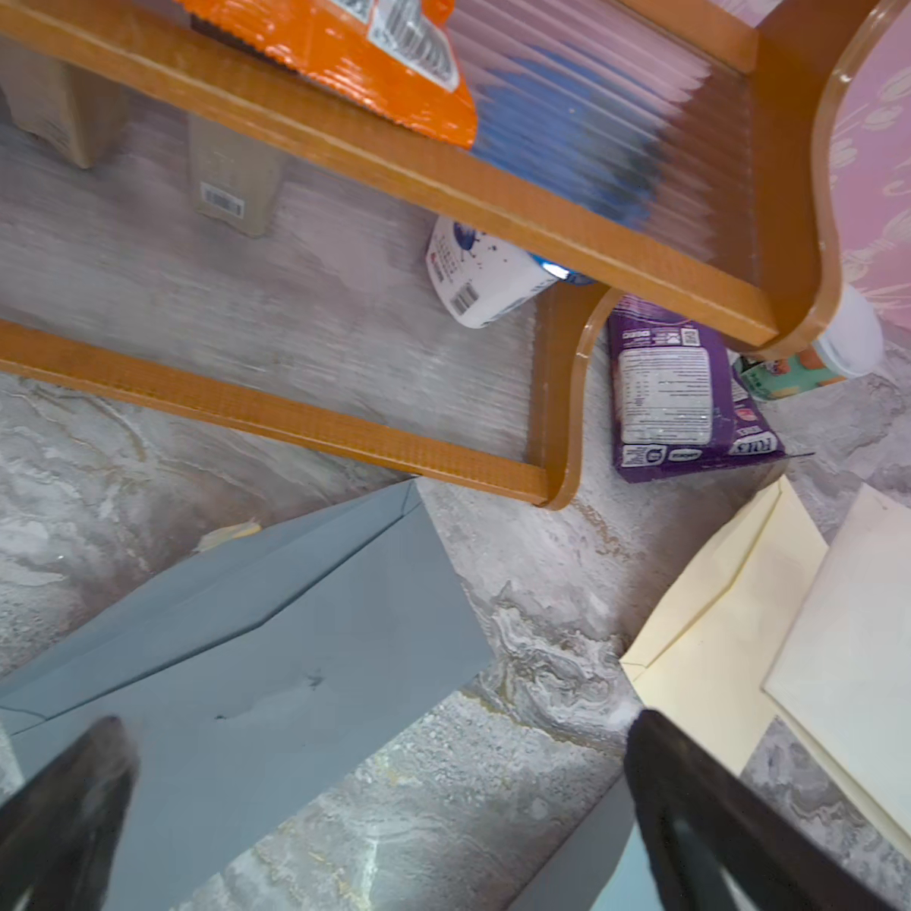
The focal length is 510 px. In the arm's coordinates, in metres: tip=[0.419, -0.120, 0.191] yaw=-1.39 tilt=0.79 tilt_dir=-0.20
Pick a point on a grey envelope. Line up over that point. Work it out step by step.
Grey envelope: at (256, 670)
Where the gripper would land: (260, 643)
Error right in the image ≈ -0.001 m
Error up in the image ≈ -0.012 m
Image right, in the arm's axes = (cos(yaw), sin(yaw)) = (cos(-1.39), sin(-1.39)) = (0.180, -0.984)
Image up, in the arm's axes = (-sin(yaw), cos(yaw)) = (0.984, 0.180)
Move = error right * image right + error up * image up = -0.001 * (0.180, -0.984) + (-0.012) * (0.984, 0.180) = (-0.012, -0.001) m
Goal = tip + move = (0.419, -0.120) + (-0.012, -0.001) = (0.407, -0.121) m
Length of the move = sqrt((-0.012)^2 + (-0.001)^2) = 0.012 m
Already lined up (within 0.02 m)? 0.012 < 0.02, so yes
